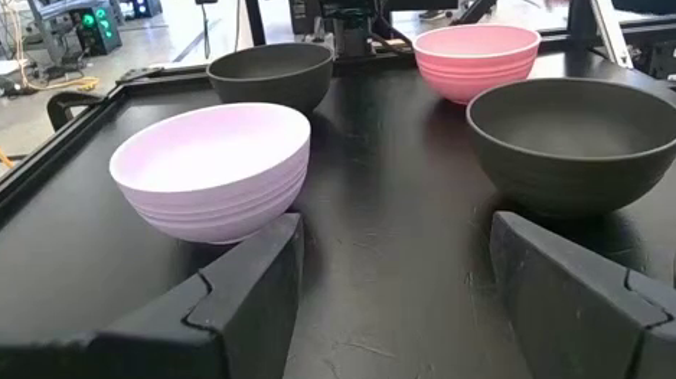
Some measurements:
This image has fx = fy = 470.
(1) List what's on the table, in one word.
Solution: Bowls
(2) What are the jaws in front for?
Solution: They are used to grasp and hold objects.
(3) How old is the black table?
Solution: Can't tell from the photo.
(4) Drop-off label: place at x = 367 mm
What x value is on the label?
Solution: The label gives x as 367 mm.
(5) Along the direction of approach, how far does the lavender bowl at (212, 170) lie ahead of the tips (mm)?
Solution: 291 millimetres.
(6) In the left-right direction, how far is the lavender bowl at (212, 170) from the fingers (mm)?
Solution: Left 140 millimetres.
